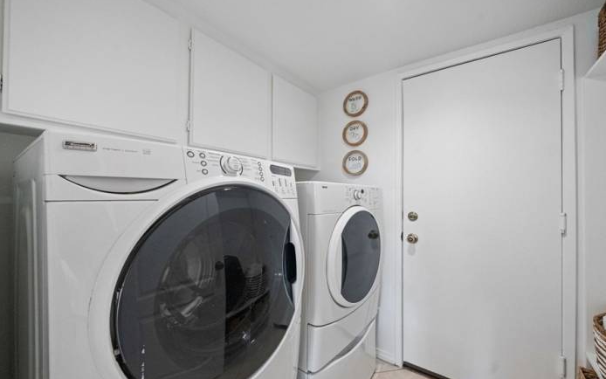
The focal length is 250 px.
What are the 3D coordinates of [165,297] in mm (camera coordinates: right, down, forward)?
(-348, 279, 646)

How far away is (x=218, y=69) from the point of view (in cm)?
146

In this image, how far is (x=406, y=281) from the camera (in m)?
1.70

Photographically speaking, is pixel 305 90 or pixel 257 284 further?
pixel 305 90

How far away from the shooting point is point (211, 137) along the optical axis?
1415 millimetres

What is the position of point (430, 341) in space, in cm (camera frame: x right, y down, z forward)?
(88, 104, 157)

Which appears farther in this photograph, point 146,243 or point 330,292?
point 330,292

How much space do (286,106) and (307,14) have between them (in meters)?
0.65

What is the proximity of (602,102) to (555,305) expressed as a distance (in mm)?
1044

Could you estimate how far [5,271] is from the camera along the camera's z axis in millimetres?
1089

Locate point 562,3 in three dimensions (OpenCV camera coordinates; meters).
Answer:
(1.30, -0.92, 1.17)

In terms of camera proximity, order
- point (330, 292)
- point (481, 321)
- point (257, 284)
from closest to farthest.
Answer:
point (257, 284), point (330, 292), point (481, 321)

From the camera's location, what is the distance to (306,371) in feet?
3.66

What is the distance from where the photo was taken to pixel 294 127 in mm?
1963

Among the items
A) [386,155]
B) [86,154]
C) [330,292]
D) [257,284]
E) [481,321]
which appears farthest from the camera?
[386,155]

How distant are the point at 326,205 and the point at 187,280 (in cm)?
68

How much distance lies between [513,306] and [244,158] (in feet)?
5.51

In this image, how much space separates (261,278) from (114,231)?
436 mm

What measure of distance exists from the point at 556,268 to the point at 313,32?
1.89m

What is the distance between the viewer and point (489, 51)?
4.80 feet

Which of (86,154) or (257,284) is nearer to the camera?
(86,154)

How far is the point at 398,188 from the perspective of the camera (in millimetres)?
1764

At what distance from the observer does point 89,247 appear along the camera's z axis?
56cm
